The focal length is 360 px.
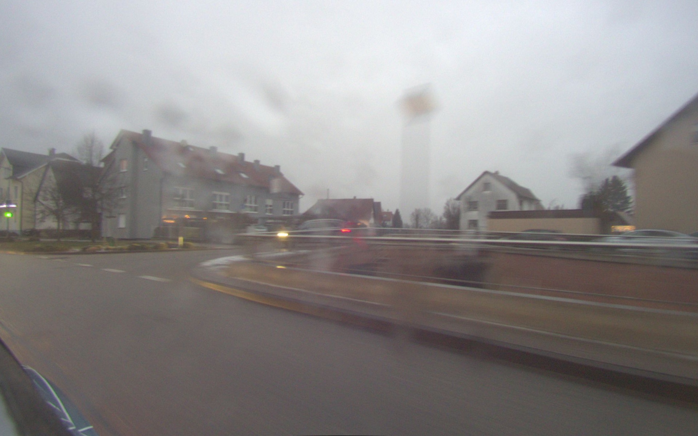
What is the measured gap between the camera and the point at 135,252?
1922 centimetres

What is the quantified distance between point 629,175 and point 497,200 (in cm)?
3897

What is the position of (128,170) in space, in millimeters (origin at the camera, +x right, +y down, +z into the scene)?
(-21939, -4589, 37020)

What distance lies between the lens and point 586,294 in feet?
44.7

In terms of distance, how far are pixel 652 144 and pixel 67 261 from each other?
119 ft

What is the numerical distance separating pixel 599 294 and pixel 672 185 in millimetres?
18836

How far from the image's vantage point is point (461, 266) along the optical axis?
5.11 meters

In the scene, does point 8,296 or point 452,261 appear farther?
point 8,296

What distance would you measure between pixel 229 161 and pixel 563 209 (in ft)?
124

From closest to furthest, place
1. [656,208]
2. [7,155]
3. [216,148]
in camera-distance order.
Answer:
1. [656,208]
2. [216,148]
3. [7,155]

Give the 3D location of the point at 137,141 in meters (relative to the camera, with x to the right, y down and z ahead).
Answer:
(-21.04, -7.46, 36.97)

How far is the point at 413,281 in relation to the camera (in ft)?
77.9

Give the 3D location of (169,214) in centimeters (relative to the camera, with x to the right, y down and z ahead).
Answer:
(-1697, -22, 3547)

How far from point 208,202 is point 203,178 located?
2829 millimetres

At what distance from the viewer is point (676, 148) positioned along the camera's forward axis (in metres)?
25.2

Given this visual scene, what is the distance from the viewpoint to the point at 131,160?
121 ft

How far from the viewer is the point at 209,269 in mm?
10028

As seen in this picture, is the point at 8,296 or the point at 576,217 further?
the point at 576,217

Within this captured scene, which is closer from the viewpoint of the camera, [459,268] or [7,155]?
[459,268]

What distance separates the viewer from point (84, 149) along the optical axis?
93.4ft

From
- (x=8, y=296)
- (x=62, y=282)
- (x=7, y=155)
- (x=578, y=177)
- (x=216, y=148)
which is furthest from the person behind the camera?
(x=7, y=155)

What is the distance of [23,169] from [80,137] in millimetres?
40068

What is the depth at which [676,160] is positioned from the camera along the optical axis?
82.6 ft
